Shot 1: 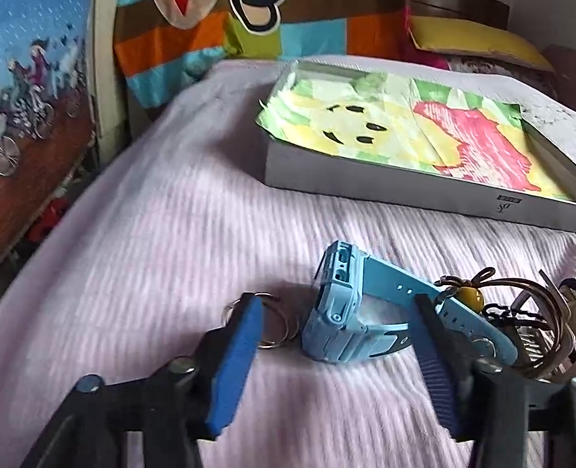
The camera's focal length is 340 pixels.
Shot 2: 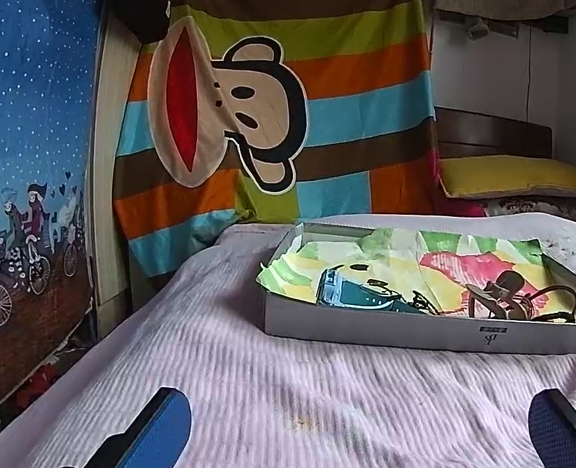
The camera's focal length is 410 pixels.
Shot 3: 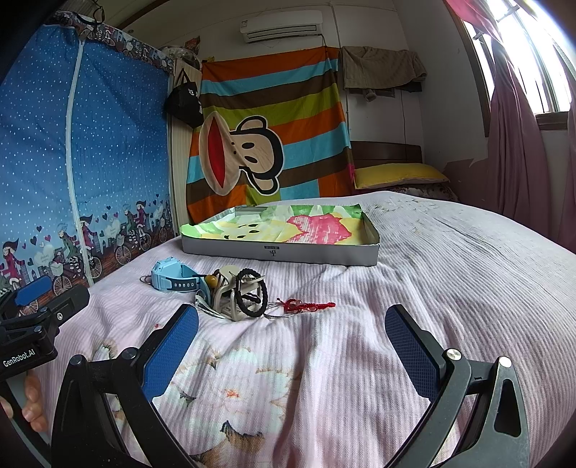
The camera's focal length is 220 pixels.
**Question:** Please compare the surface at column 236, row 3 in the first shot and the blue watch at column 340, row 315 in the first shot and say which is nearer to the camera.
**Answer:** blue watch at column 340, row 315 in the first shot

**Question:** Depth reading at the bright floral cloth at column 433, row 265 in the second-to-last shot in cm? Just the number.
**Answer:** 49.0

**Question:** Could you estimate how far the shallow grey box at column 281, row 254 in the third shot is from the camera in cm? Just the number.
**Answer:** 34.2

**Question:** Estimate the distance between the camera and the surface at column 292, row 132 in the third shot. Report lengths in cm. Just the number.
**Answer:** 164.3

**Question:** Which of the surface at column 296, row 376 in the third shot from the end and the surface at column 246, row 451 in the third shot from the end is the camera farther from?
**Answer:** surface at column 296, row 376 in the third shot from the end

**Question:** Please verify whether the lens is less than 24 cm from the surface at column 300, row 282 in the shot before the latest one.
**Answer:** No.

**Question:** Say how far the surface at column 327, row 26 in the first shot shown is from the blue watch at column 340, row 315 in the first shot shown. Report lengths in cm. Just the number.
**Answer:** 147.9

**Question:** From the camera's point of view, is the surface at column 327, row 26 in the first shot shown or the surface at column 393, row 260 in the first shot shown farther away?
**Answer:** surface at column 327, row 26 in the first shot shown

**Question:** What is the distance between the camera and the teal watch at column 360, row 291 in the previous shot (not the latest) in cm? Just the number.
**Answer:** 34.3

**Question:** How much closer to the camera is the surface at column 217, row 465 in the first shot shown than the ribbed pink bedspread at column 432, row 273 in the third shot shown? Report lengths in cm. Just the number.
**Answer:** 15.9

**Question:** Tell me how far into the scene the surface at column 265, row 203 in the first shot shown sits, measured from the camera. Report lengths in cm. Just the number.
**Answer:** 21.0

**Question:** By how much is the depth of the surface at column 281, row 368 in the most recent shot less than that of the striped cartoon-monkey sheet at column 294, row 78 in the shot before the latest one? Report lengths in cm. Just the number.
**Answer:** 153.3

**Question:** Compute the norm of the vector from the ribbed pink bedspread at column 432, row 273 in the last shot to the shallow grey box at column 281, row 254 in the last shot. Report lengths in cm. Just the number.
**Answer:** 22.4

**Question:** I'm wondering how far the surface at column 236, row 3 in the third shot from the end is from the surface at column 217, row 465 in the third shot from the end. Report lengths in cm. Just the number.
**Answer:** 141.6

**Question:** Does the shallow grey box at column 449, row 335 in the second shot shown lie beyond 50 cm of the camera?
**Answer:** No.

